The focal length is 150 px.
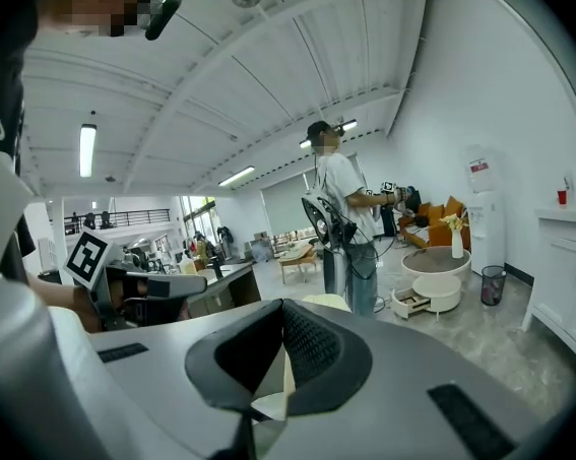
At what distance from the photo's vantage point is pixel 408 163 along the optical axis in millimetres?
2709

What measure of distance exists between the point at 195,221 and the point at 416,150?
6442 mm

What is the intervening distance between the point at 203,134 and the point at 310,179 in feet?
9.944

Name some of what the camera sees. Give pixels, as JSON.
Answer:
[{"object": "cloth", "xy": [272, 406]}]

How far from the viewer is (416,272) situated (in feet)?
3.065

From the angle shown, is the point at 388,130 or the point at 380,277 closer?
the point at 380,277

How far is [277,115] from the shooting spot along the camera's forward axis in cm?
223.9

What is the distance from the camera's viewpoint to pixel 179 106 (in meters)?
1.212

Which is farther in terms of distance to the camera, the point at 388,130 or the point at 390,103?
the point at 388,130

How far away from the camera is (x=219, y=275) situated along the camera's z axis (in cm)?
119.2

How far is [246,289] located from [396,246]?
9.775 ft

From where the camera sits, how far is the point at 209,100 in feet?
4.996

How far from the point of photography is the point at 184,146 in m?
2.279

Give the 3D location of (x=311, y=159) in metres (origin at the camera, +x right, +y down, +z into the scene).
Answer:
(0.687, -2.054, 4.241)

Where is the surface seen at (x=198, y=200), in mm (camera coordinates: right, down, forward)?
(-3100, -1017, 4838)

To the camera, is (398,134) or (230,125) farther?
(398,134)

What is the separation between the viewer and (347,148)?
374.2 centimetres

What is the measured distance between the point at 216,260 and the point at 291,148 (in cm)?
342.1
